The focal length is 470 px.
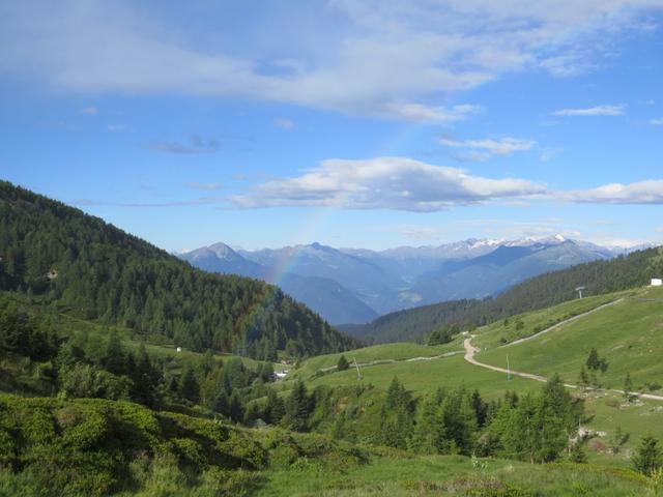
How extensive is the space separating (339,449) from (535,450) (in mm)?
38774

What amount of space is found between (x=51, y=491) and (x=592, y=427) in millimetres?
76069

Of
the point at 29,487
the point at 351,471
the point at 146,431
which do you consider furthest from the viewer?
the point at 351,471

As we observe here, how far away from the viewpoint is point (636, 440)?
5906 cm

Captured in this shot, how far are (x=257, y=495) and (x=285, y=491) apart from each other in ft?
3.83

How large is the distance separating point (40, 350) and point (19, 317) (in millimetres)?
4032

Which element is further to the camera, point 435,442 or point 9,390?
point 435,442

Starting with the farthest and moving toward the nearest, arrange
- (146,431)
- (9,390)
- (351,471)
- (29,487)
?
1. (9,390)
2. (351,471)
3. (146,431)
4. (29,487)

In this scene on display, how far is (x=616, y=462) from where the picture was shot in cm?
5438

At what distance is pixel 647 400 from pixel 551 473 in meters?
74.6

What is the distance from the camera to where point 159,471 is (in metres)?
13.4

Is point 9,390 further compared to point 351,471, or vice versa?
point 9,390

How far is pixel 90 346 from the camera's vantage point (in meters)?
63.7

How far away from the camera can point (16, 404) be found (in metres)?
14.1

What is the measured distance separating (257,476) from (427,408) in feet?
160

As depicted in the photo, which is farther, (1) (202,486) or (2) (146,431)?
(2) (146,431)

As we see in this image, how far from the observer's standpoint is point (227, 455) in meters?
18.3

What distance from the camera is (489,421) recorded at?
76.9 metres

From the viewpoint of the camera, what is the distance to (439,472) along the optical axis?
21.2 meters

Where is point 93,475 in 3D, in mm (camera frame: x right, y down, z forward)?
(-6264, 5991, 12281)

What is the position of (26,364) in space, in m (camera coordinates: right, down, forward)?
(-25.77, 9.84, 39.38)

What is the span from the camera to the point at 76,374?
2905cm

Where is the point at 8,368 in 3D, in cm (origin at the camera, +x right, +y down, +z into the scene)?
(-2520, 934, 3641)
